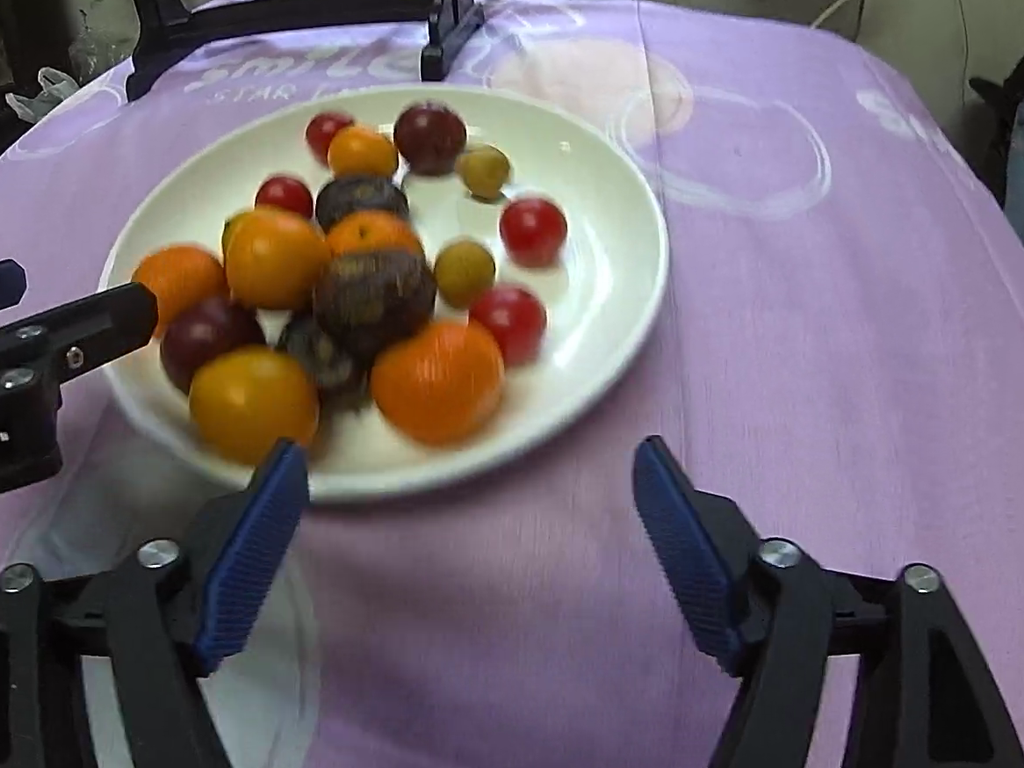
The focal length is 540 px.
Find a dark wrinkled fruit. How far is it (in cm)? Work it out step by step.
Position in the image: (373, 298)
Edges: (325, 328), (425, 263)
Apparent span = √((425 - 325)² + (328 - 263)²) = 119 px
Actual span ≈ 3.8 cm
Depth = focal length × actual span / apparent span = 540 × 3.8 / 119 = 17.2 cm
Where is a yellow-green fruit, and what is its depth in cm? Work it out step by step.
Position in the image: (480, 167)
Edges: (458, 159), (506, 182)
Apparent span = √((506 - 458)² + (182 - 159)²) = 53 px
Actual span ≈ 2.7 cm
Depth = focal length × actual span / apparent span = 540 × 2.7 / 53 = 27.5 cm
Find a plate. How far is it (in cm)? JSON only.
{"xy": [602, 294], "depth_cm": 21.9}
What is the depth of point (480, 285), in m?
0.213
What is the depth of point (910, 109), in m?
0.335
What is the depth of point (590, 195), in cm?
25.6
